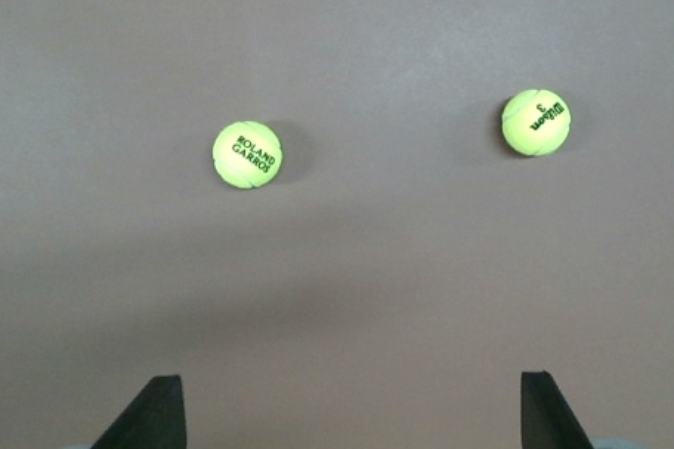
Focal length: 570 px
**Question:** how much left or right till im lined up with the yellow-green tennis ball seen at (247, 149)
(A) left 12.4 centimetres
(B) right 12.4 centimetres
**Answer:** A

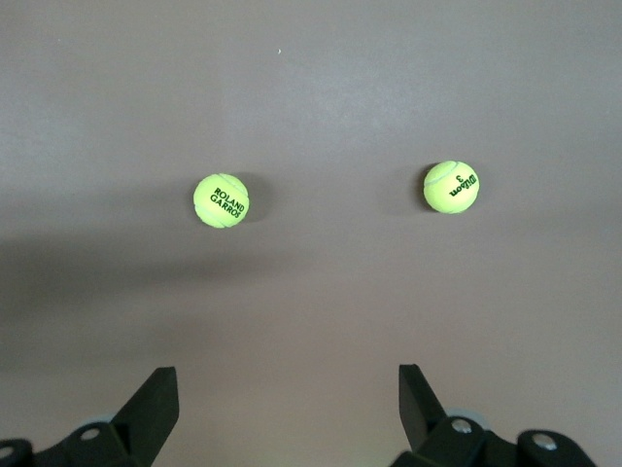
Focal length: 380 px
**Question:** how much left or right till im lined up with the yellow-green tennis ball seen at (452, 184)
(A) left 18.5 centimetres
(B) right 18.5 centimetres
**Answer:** B

